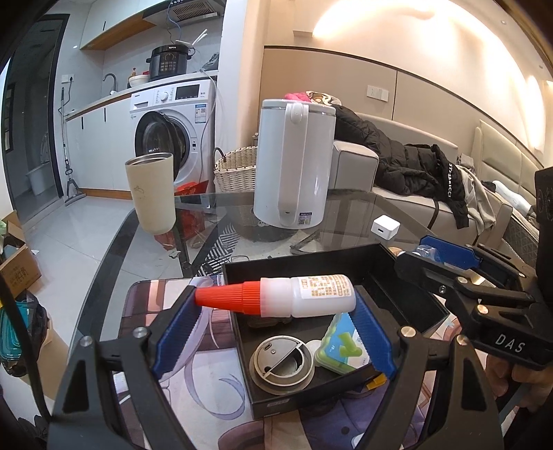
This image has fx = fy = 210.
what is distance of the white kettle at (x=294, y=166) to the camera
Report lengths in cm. Its depth is about 27.3 cm.
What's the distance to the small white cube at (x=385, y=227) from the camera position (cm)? Maybe 36.8 cm.
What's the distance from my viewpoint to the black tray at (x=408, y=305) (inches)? Close to 6.9 in.
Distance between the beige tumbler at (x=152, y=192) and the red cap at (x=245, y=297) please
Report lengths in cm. It comes to 26.8 cm.
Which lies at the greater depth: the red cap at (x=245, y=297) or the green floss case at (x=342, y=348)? That's the green floss case.
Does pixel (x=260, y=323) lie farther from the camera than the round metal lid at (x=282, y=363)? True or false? True
